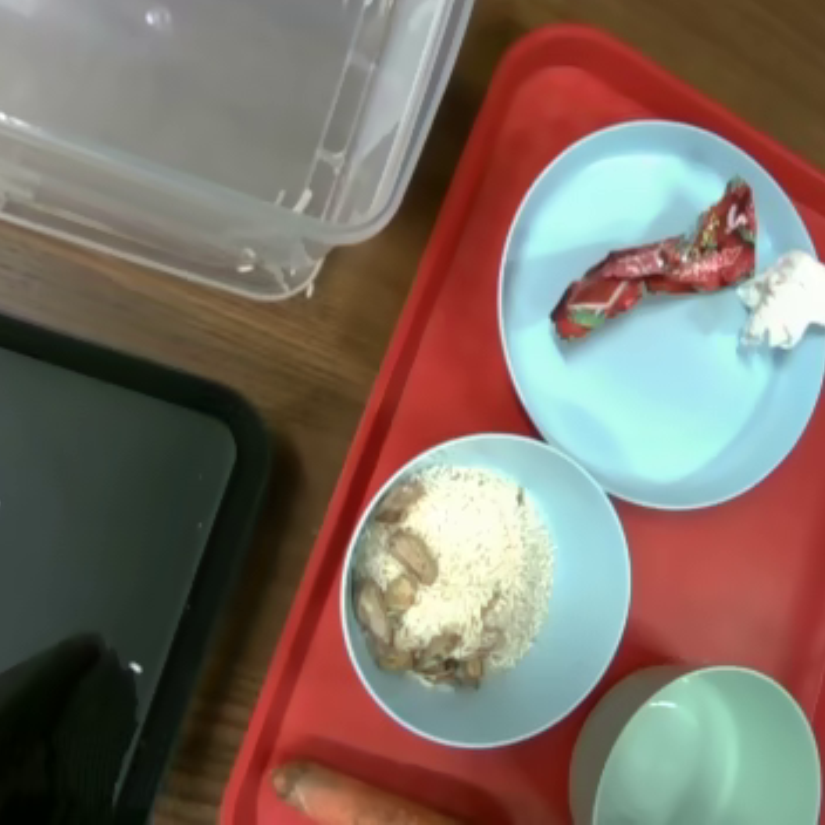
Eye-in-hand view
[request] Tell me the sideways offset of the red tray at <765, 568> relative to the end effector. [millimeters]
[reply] right 142
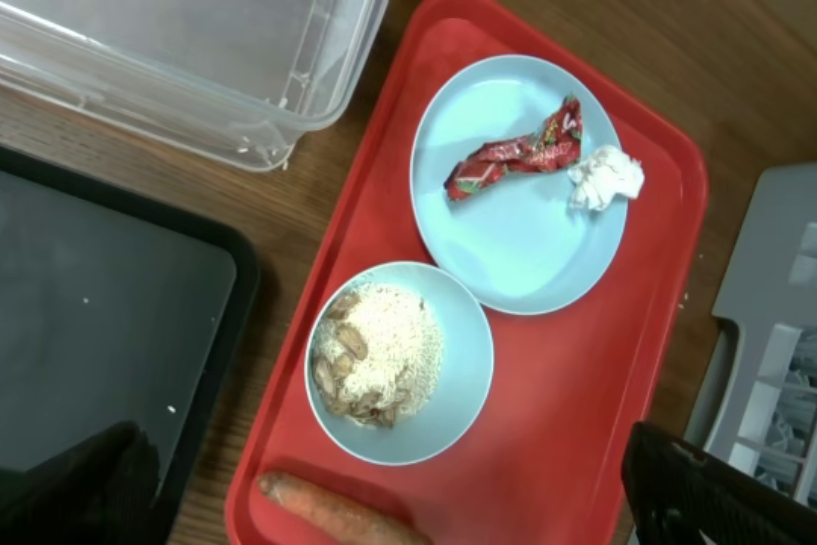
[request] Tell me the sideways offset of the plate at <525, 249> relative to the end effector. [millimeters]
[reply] right 102
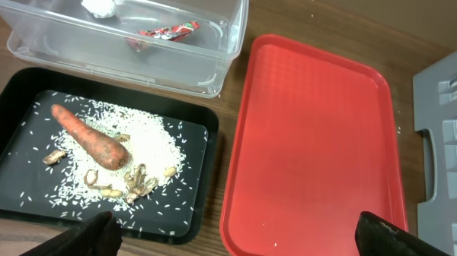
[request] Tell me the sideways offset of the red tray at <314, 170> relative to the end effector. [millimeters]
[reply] right 125
